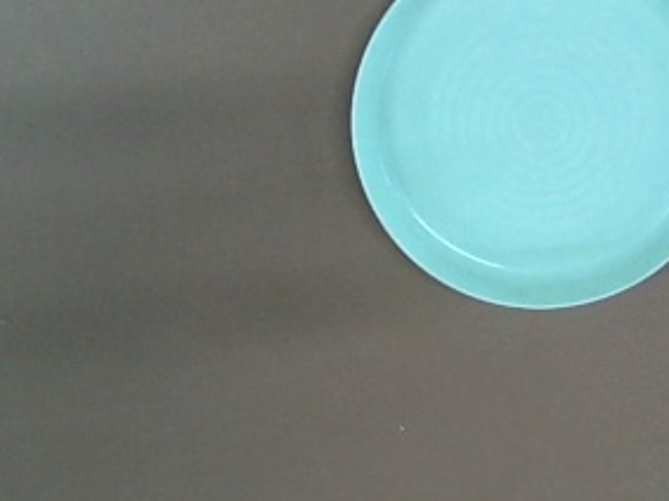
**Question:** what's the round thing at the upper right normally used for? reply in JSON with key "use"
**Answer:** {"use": "serving or eating food"}

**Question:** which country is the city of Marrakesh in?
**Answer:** Morocco

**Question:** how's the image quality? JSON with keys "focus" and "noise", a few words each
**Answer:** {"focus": "slightly soft", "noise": "some grain visible"}

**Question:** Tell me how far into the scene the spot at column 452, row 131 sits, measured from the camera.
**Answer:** 17.7 inches

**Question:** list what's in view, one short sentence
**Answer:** A turquoise plate on a plain dark grey-brown surface.

